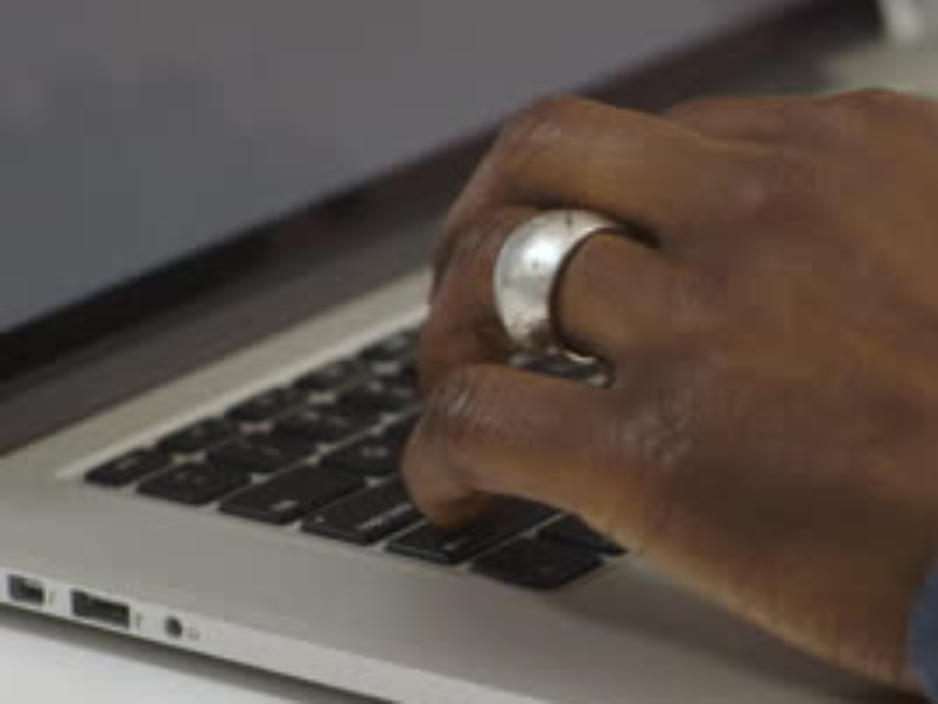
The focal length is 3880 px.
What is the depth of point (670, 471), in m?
0.58
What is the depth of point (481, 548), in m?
0.64
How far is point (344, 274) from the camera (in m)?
0.77
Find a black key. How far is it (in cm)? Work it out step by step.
Pixel: (470, 534)
Endpoints: (390, 551), (554, 513)
Size in the image = √((554 - 390)² + (551 - 513)²) = 168 px
Physical size ≈ 2.8 cm
Distance from the camera = focal length · physical size / size in the image = 3880 · 2.8 / 168 = 64.7 cm
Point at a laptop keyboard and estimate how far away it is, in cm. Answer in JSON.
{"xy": [516, 541], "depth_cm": 64.0}
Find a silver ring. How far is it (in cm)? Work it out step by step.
Pixel: (540, 274)
Endpoints: (519, 348), (565, 208)
Size in the image = √((565 - 519)² + (348 - 208)²) = 147 px
Physical size ≈ 2.3 cm
Distance from the camera = focal length · physical size / size in the image = 3880 · 2.3 / 147 = 60.7 cm
